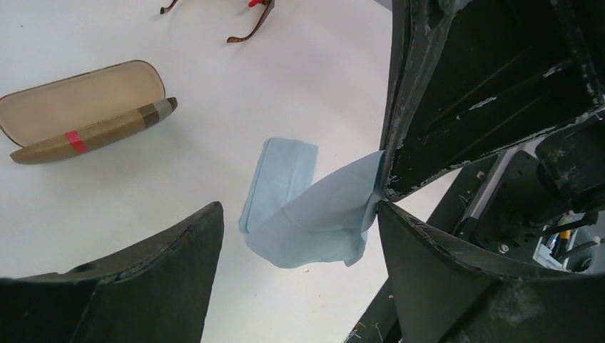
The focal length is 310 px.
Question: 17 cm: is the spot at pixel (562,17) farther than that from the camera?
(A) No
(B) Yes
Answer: A

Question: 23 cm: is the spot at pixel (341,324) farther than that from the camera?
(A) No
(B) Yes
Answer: B

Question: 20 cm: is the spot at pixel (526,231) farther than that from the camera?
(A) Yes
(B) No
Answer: A

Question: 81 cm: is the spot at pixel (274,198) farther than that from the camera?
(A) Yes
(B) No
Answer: B

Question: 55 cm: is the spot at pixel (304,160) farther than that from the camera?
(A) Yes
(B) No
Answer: B

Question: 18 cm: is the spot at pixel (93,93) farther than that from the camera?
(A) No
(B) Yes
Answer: B

